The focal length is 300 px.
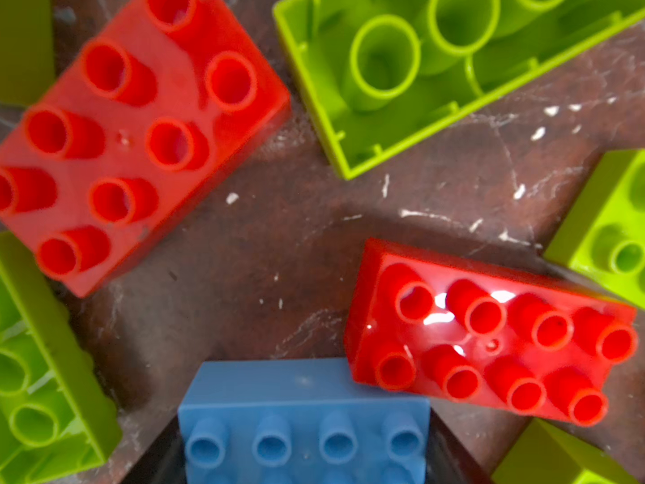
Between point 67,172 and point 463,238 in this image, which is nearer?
point 67,172

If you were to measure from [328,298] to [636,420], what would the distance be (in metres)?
0.113

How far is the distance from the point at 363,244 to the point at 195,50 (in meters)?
0.059

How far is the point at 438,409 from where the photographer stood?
0.329 ft

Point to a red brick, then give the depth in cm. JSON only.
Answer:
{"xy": [488, 339], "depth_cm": 7.5}

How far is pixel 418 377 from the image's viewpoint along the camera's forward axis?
7.5cm

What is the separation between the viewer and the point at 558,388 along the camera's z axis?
3.04 inches

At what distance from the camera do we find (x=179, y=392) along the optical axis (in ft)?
0.303

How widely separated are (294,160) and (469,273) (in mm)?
51

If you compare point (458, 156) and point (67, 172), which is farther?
point (458, 156)

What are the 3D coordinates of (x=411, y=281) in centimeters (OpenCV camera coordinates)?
(1.9, 0.8, 6.6)

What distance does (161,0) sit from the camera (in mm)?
54

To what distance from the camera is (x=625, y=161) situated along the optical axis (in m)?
0.081

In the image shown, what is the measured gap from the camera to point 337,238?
0.087 metres

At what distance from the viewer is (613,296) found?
9.5 centimetres

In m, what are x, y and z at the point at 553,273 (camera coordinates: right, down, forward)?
(0.069, 0.009, 0.093)

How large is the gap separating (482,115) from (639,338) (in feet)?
0.277
